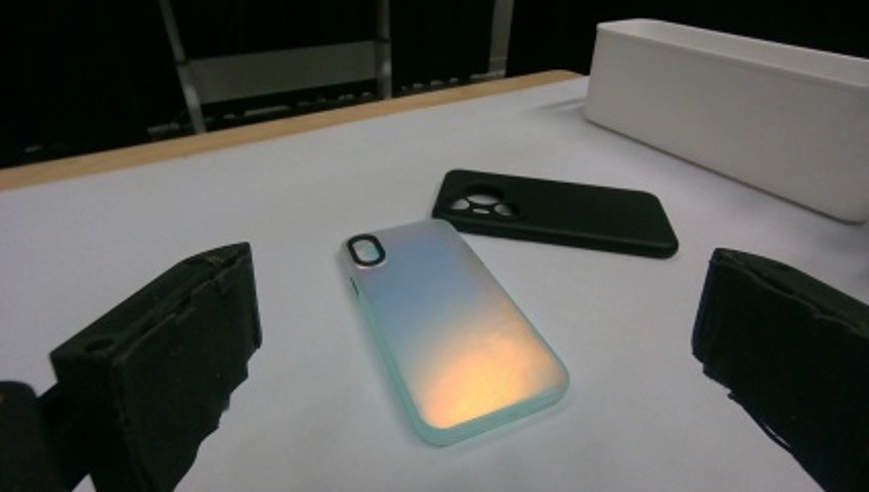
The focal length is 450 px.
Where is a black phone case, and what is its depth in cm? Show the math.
Location: (558, 212)
Endpoints: (437, 196), (670, 227)
Size in the image = sqrt((670 - 437)**2 + (227 - 196)**2) = 235 px
Actual size ~ 16.2 cm
Depth = focal length * actual size / size in the image = 450 * 16.2 / 235 = 31.0 cm
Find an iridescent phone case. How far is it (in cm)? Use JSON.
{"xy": [451, 329], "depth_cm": 23.0}
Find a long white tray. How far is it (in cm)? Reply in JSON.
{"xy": [734, 97], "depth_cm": 36.0}
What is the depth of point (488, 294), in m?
0.25
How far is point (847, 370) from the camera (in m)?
0.06
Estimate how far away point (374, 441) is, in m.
0.18
